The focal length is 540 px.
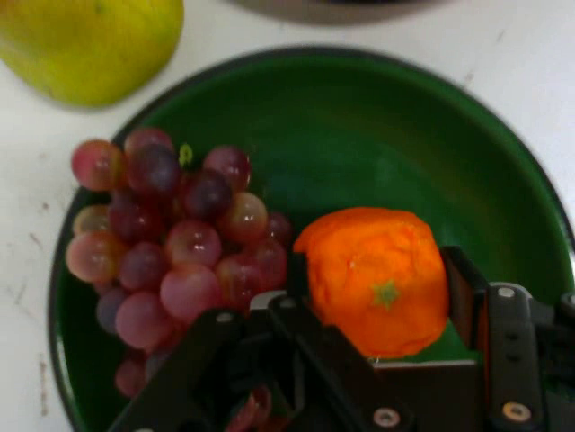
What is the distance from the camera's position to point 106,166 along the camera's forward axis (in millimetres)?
207

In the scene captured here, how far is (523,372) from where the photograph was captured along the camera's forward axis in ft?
0.344

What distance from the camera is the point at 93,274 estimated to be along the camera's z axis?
20.3cm

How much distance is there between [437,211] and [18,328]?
0.197 meters

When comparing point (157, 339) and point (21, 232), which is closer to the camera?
point (157, 339)

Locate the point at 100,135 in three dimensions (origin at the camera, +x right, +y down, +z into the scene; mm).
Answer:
(-86, -37, 251)

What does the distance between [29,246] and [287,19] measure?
0.157 metres

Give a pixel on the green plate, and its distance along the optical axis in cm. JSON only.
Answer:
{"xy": [403, 127], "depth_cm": 23.4}

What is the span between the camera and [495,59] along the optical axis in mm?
244

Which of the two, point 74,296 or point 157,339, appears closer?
point 157,339

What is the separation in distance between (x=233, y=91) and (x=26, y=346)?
0.489ft

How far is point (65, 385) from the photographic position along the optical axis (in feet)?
0.742

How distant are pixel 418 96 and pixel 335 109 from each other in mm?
35

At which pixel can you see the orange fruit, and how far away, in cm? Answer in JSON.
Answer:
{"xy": [377, 279], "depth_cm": 17.6}

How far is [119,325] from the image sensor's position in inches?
7.65

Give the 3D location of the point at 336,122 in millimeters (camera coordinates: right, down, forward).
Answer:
(21, -41, 240)

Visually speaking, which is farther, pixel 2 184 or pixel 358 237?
pixel 2 184

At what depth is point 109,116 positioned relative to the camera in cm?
25.1

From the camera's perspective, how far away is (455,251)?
18.4cm

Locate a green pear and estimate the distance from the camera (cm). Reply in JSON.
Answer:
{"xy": [89, 45], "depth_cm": 21.1}

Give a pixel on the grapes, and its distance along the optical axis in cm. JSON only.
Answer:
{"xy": [171, 234], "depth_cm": 20.0}
